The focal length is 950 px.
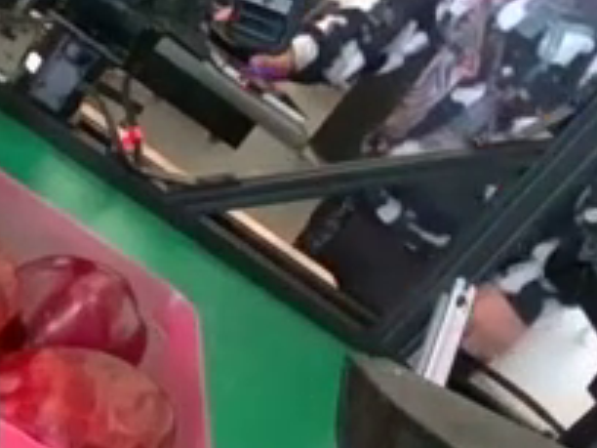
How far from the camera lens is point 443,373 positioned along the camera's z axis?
32.63 inches

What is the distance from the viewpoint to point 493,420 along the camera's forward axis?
3.64 inches

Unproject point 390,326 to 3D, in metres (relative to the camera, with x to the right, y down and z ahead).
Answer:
(0.076, 0.091, 0.876)

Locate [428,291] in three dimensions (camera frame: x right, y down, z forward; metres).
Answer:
(0.108, 0.059, 0.876)

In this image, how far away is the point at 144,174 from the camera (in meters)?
0.79

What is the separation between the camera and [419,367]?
2.730ft

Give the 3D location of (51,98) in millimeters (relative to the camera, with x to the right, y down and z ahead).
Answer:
(-200, -103, 749)

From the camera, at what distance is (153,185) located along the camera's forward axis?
2.601 feet

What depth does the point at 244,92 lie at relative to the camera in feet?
4.13

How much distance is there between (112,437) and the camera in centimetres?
32.4

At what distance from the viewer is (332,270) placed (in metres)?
0.94

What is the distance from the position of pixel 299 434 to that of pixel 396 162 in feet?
0.98

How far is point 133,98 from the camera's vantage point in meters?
0.80
